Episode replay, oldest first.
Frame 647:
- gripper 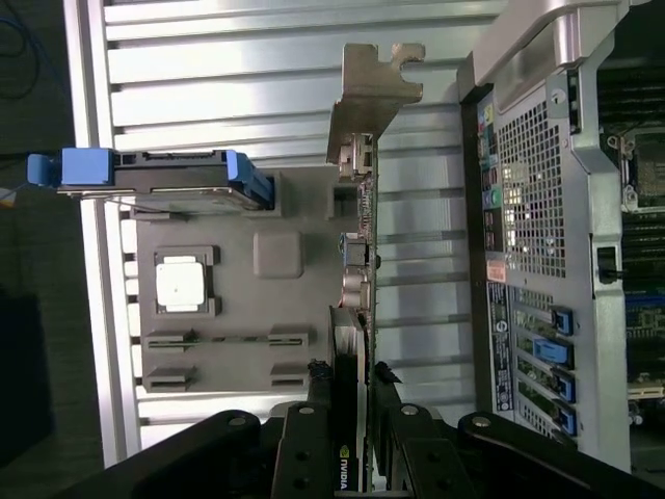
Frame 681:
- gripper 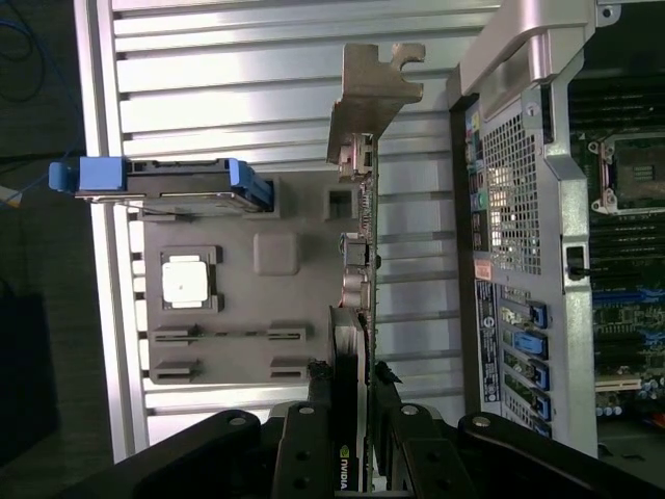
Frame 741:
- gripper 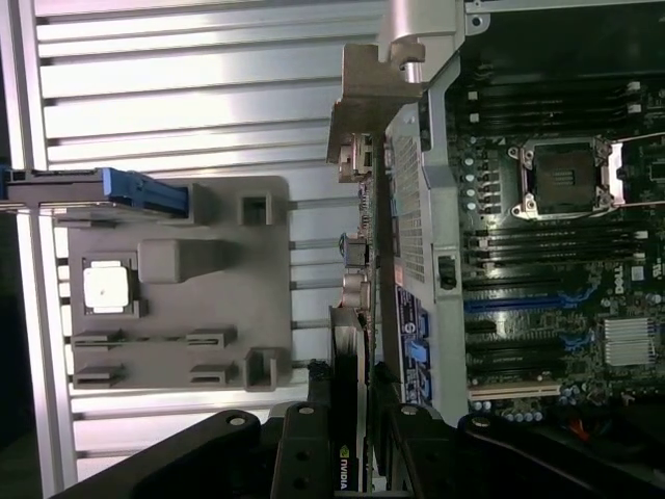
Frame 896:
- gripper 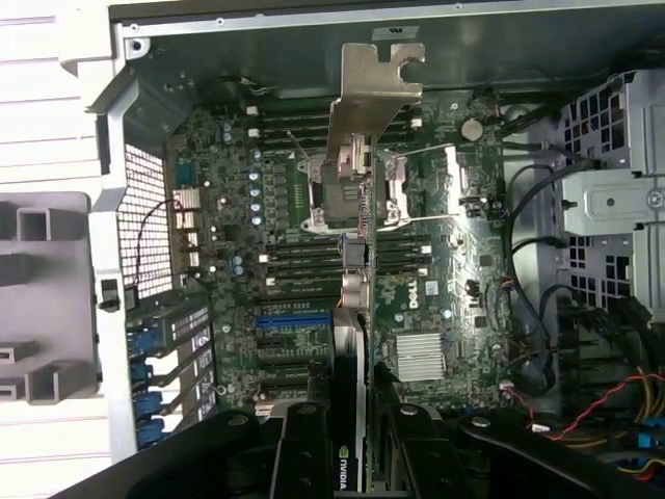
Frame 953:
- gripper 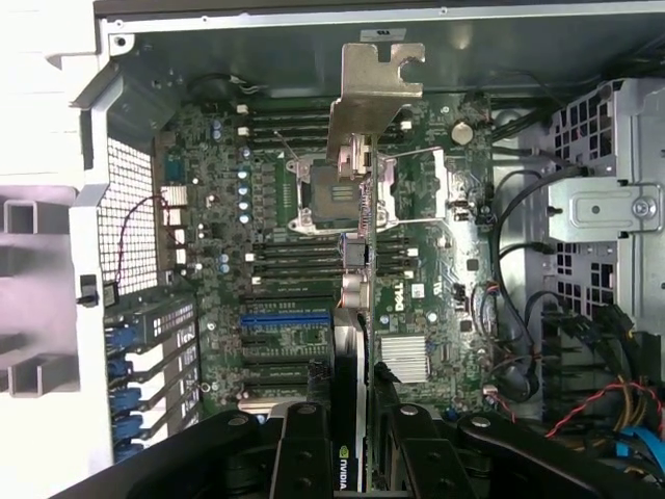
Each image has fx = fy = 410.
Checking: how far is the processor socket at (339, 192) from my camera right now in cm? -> Roughly 38.2cm
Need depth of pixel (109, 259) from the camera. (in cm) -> Roughly 25.6cm
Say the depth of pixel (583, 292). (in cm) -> Roughly 35.2cm
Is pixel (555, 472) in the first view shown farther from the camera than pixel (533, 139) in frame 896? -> No
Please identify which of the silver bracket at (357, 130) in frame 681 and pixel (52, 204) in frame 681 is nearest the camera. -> The silver bracket at (357, 130) in frame 681
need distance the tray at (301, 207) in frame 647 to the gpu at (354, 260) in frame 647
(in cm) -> Roughly 24.0cm
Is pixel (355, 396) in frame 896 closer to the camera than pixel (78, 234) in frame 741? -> Yes
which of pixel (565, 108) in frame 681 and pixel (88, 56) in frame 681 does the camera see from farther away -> Pixel (88, 56) in frame 681
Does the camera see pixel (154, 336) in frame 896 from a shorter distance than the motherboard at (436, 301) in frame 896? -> Yes
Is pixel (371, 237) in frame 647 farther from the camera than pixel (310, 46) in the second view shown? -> No
